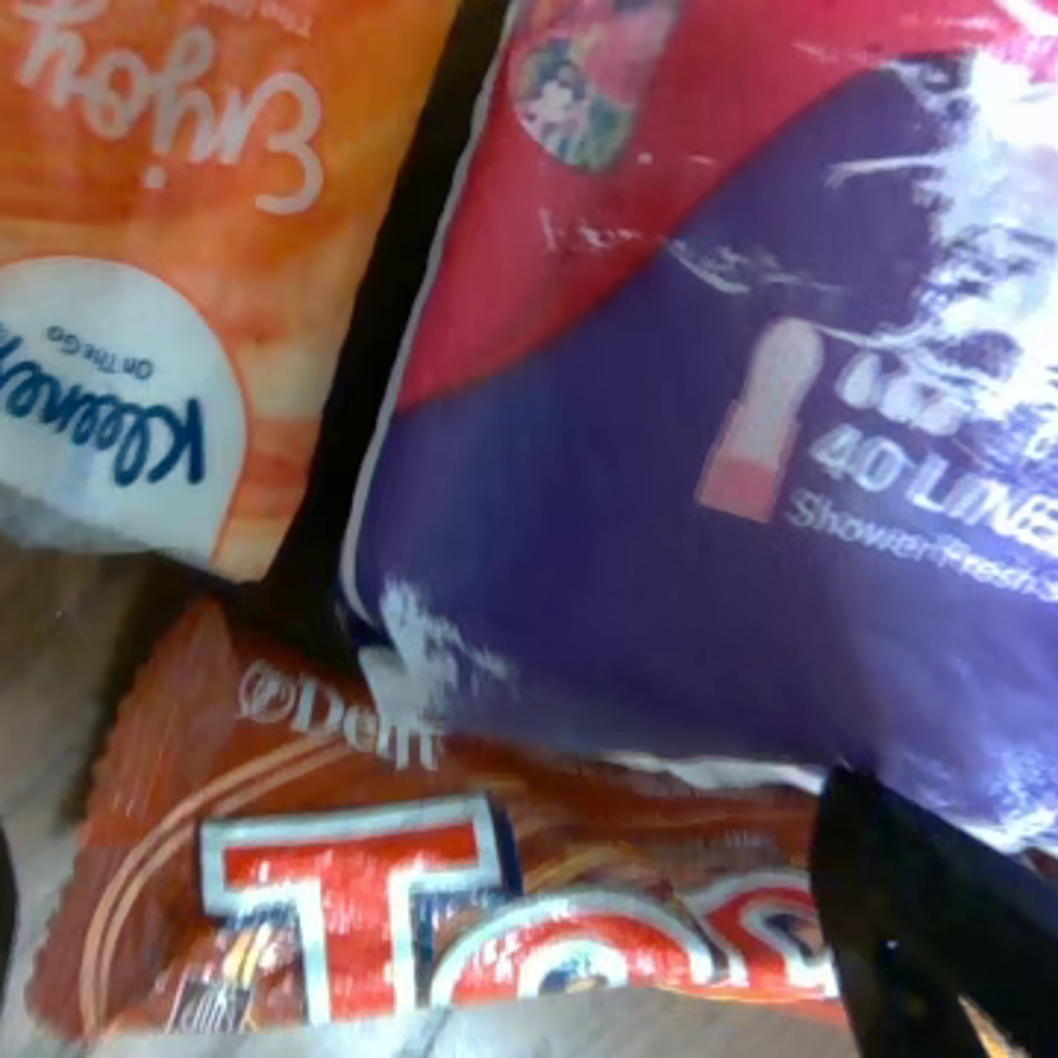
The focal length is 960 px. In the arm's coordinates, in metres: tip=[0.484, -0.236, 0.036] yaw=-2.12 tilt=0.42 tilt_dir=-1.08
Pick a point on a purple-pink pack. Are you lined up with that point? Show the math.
Purple-pink pack: pixel (850, 486)
Where the gripper would land: (367, 836)
Offset right in the picture ≈ 0.036 m
Offset up in the picture ≈ 0.039 m
Picture right, in the arm's axes = (cos(yaw), sin(yaw)) = (cos(-2.12), sin(-2.12)) = (-0.522, -0.853)
Picture up, in the arm's axes = (-sin(yaw), cos(yaw)) = (0.853, -0.522)
Move = offset right × picture right + offset up × picture up = 0.036 × (-0.522, -0.853) + 0.039 × (0.853, -0.522) = (0.014, -0.051) m
Goal = tip + move = (0.484, -0.236) + (0.014, -0.051) = (0.498, -0.287) m
Distance to move = √(0.014² + (-0.051)²) = 0.053 m
Lined up (within 0.02 m)? 0.053 ≥ 0.02, so no
